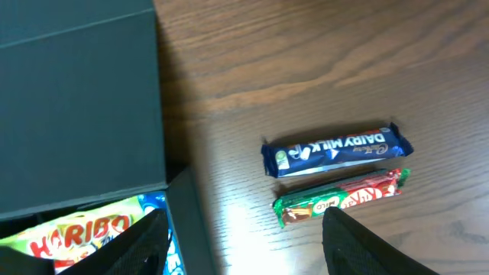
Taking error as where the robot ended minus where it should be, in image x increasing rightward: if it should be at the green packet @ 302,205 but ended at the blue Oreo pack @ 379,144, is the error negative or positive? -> positive
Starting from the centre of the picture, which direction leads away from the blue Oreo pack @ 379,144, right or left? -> left
